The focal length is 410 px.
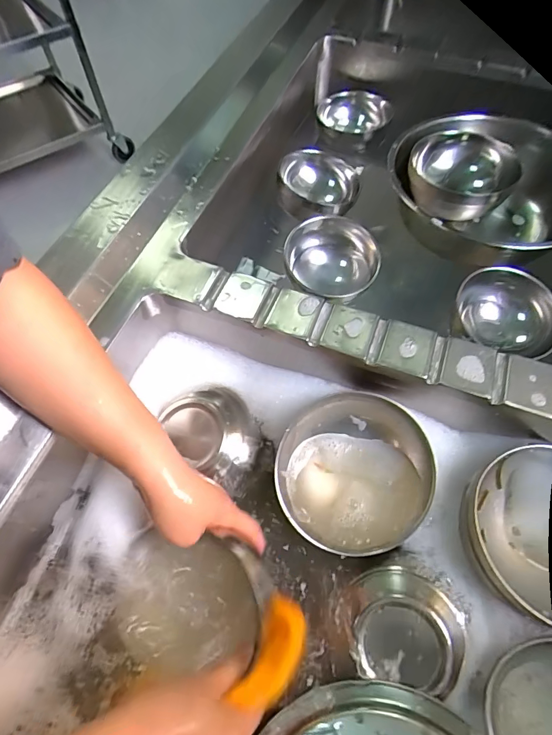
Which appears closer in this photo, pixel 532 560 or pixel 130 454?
pixel 130 454

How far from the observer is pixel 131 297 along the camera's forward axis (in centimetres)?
43.3

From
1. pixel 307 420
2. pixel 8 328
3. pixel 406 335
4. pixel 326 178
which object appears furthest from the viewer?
pixel 326 178

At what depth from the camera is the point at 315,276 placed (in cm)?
54.4

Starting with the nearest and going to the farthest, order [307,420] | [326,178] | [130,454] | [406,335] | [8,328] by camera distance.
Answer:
[8,328]
[130,454]
[406,335]
[307,420]
[326,178]

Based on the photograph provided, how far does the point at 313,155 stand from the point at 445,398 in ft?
1.35

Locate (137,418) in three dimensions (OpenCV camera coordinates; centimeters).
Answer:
(-10.9, 4.0, 32.5)

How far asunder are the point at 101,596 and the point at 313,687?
0.654 ft

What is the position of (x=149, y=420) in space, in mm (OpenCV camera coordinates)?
(-102, 43, 333)

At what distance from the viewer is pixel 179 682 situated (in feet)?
1.05

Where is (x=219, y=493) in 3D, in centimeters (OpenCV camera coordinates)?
(-5.0, 11.2, 36.7)

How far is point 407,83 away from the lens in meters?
0.70

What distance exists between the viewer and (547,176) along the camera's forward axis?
0.53 meters

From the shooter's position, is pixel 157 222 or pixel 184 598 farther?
pixel 157 222

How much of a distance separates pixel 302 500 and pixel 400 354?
17.3cm

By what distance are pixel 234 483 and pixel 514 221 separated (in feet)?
1.80

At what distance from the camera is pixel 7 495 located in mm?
310

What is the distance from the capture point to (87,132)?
1.62 metres

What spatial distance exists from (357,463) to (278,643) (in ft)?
0.57

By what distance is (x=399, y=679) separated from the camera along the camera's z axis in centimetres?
33.6

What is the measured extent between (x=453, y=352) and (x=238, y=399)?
22.1 cm

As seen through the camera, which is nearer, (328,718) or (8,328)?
(8,328)

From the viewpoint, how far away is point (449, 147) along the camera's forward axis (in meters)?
0.60
